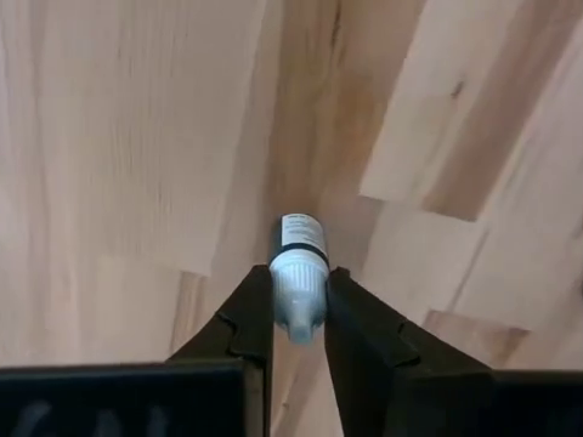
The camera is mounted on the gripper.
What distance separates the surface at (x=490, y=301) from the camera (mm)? 161 mm
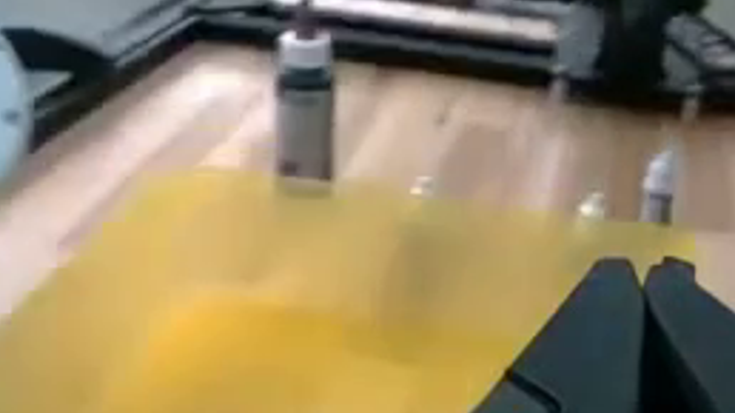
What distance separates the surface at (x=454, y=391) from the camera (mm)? 425 mm
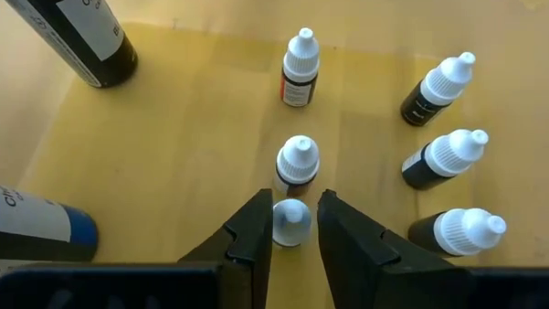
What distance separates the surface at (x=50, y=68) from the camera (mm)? 192 mm
